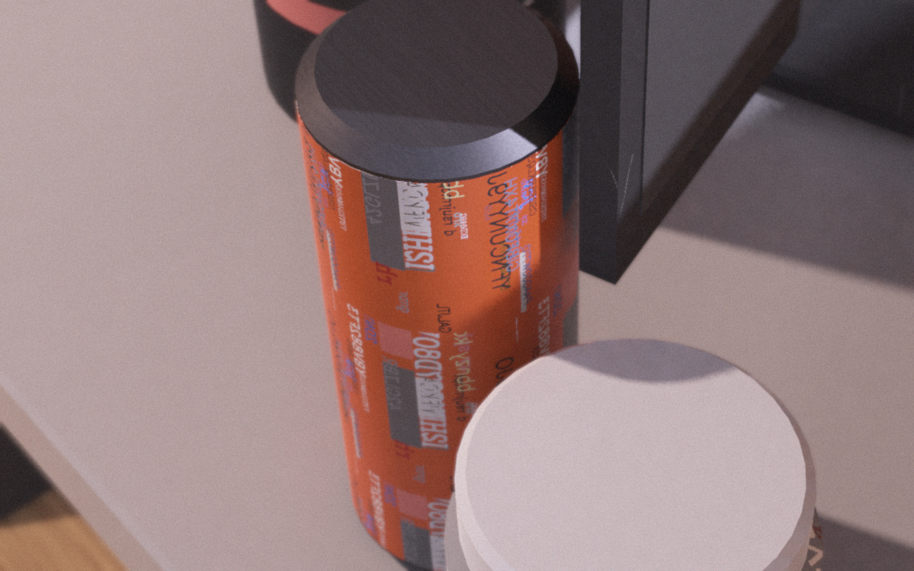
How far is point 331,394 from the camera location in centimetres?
47.9

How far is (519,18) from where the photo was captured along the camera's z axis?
36.5 centimetres

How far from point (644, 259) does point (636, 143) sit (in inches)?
6.13

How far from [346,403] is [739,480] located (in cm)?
10.5

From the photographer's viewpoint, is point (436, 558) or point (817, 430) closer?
point (436, 558)

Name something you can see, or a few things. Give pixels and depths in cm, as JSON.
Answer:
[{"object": "can", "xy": [437, 233], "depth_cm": 35.4}]

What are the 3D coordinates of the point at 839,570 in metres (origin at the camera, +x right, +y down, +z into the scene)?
(0.086, 0.064, 0.438)

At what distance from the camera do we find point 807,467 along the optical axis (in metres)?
0.339

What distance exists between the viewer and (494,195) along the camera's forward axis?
34.9 cm

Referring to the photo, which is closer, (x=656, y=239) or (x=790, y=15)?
(x=790, y=15)

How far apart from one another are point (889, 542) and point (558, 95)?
0.152 metres

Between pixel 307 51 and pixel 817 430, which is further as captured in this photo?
pixel 817 430

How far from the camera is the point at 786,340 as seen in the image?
0.484 meters

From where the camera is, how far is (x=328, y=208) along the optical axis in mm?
364

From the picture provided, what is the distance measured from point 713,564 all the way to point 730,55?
106mm

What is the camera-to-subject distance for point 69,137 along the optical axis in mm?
545

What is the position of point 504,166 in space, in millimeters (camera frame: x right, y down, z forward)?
(8, -21, 345)

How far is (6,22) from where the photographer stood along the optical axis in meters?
0.579
